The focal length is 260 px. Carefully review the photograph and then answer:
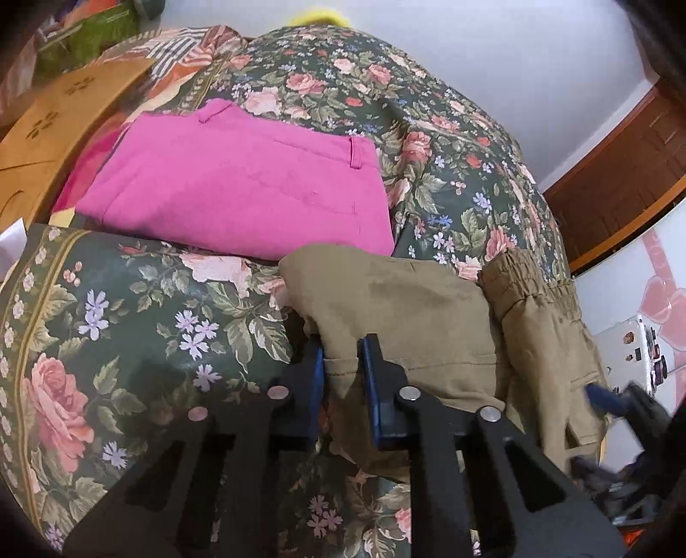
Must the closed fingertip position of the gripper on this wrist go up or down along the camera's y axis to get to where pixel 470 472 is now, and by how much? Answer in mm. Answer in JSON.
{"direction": "down", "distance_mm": 23}

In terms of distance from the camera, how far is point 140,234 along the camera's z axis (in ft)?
0.447

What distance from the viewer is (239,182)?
171mm

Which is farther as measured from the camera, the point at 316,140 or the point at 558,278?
the point at 558,278

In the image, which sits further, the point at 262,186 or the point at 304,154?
the point at 304,154

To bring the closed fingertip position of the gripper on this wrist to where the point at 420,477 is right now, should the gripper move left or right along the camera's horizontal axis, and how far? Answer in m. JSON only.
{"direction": "right", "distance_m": 0.018}

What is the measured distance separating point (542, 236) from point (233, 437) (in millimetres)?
480

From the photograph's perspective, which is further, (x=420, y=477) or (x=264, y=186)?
(x=264, y=186)

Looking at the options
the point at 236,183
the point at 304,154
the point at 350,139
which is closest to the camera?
the point at 236,183

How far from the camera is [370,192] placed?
0.719 feet

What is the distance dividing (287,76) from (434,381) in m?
0.424

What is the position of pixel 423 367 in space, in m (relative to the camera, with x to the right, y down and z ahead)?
(0.039, 0.044, 0.120)

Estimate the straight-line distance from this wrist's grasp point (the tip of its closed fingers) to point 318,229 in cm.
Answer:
8.8

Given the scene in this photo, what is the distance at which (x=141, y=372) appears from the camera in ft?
0.294

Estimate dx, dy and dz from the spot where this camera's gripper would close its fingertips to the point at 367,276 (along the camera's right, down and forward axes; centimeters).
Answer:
(1.2, -3.5, 0.2)

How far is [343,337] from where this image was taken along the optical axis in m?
0.112

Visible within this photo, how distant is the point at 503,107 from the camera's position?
1214 mm

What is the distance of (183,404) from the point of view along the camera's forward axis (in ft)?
0.306

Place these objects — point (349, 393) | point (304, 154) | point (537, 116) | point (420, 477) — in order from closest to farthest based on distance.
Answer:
1. point (420, 477)
2. point (349, 393)
3. point (304, 154)
4. point (537, 116)

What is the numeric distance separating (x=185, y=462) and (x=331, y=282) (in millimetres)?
97

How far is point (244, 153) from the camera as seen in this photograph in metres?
0.186

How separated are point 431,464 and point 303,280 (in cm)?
9.3

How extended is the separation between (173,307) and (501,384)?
0.194 m

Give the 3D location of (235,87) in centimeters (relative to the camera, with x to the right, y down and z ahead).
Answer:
(-15.7, -27.2, 28.3)

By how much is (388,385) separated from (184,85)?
49.7 cm

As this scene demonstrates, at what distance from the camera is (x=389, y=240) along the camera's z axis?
20.5cm

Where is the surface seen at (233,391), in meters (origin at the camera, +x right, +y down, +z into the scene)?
(-0.054, 0.056, 0.112)
